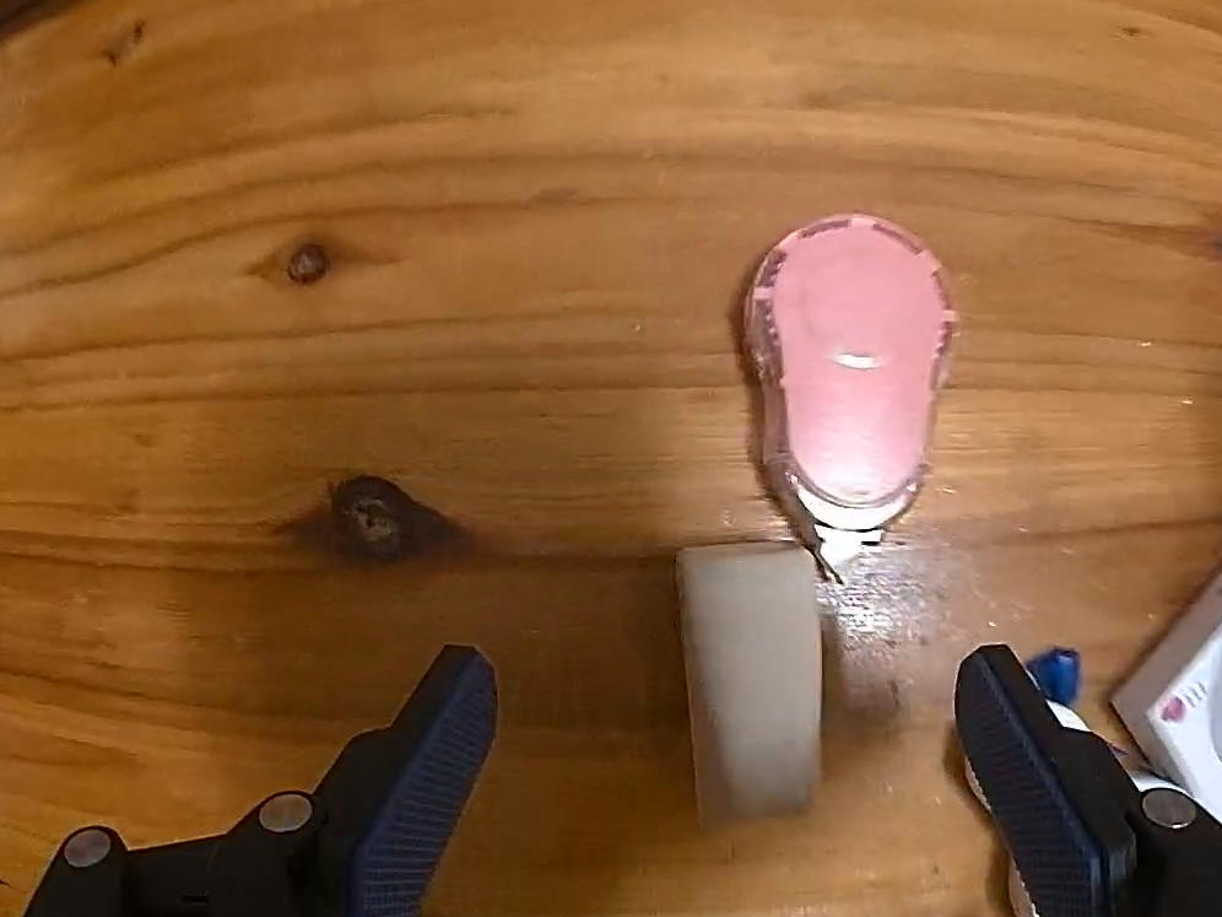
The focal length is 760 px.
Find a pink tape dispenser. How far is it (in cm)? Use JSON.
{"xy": [849, 323], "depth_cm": 15.5}
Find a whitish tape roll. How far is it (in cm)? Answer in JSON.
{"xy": [753, 594], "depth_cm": 12.7}
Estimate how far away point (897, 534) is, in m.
0.166
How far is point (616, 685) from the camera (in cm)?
15.8
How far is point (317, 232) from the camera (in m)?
0.164
